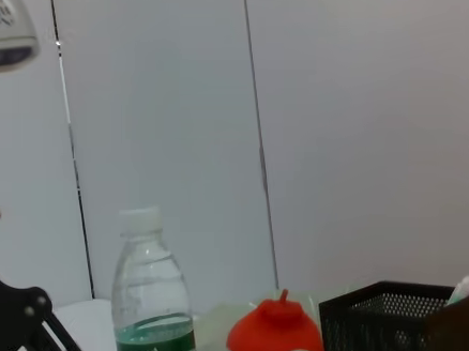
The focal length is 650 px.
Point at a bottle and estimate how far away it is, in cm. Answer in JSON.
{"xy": [155, 340], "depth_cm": 46.7}
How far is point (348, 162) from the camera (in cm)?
64.0
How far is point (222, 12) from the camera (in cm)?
74.3
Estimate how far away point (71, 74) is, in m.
0.998
